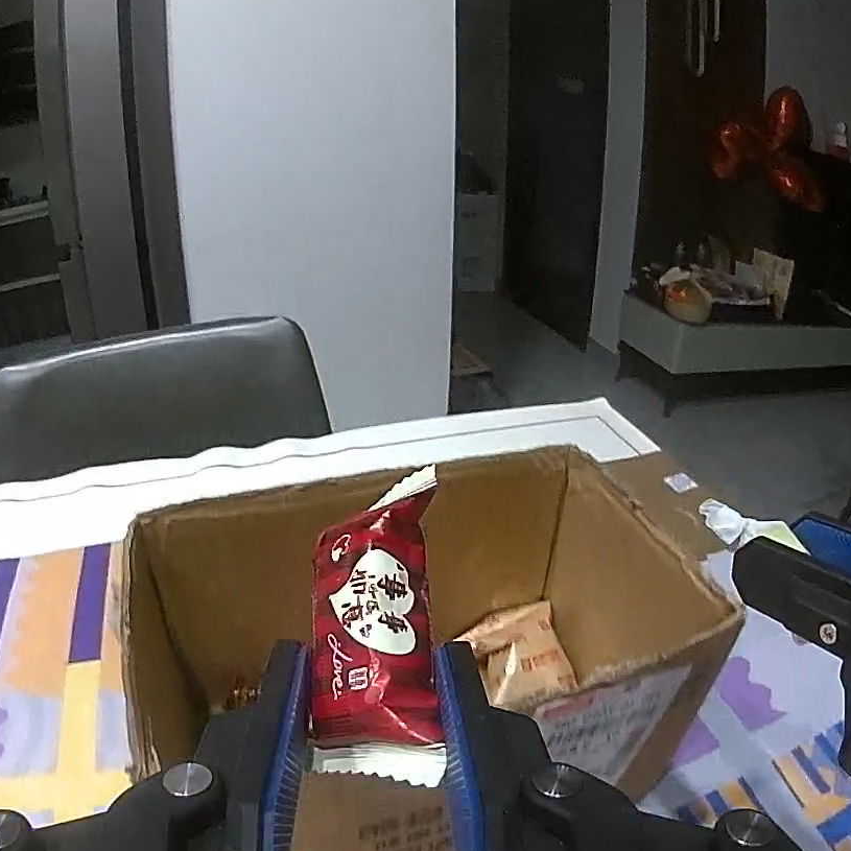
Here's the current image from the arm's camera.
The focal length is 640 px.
<question>To fix the centring error on the open cardboard box @ (629, 582), should the camera be rotated left or right?
A) left
B) right</question>
<answer>B)</answer>
<question>Starting at the middle of the photo, does the path to the open cardboard box @ (629, 582) head towards or away from the right border?
A) away from
B) towards</question>
<answer>B)</answer>
